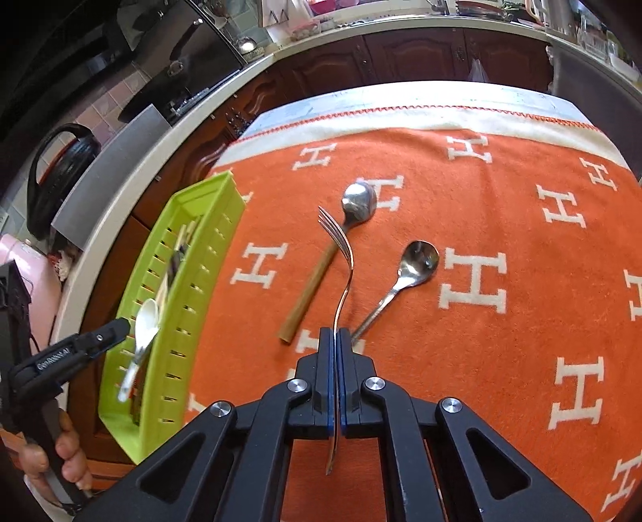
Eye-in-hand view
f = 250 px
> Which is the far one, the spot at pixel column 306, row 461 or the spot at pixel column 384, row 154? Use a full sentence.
In this photo, of the spot at pixel column 306, row 461 and the spot at pixel column 384, row 154, the more distant one is the spot at pixel column 384, row 154.
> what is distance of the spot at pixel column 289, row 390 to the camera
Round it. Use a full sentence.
The spot at pixel column 289, row 390 lies at roughly 3 inches from the camera.
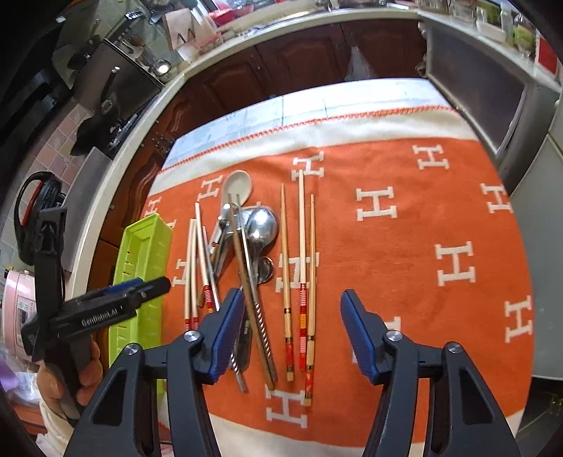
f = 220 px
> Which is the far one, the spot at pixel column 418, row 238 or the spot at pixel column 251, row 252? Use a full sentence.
In this photo, of the spot at pixel column 418, row 238 and the spot at pixel column 251, row 252, the more distant one is the spot at pixel column 251, row 252.
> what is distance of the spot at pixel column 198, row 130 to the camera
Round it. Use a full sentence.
The spot at pixel column 198, row 130 lies at roughly 19 inches from the camera.
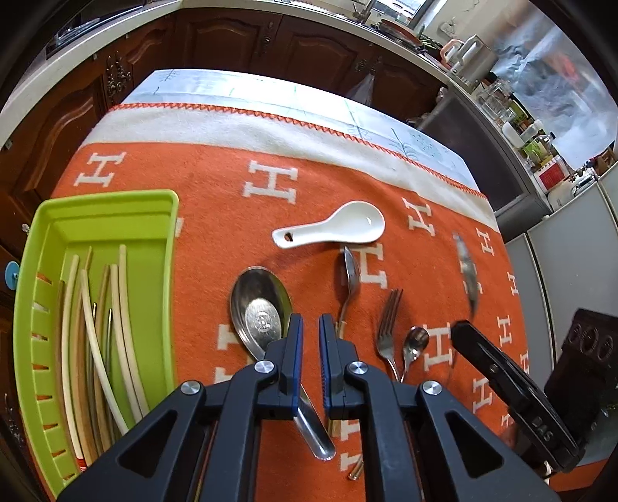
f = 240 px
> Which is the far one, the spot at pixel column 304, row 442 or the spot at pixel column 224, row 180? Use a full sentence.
In this photo, of the spot at pixel column 304, row 442 and the spot at pixel column 224, row 180, the more distant one is the spot at pixel column 224, row 180.
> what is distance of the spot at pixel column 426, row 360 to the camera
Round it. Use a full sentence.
The spot at pixel column 426, row 360 lies at roughly 7 inches from the camera.
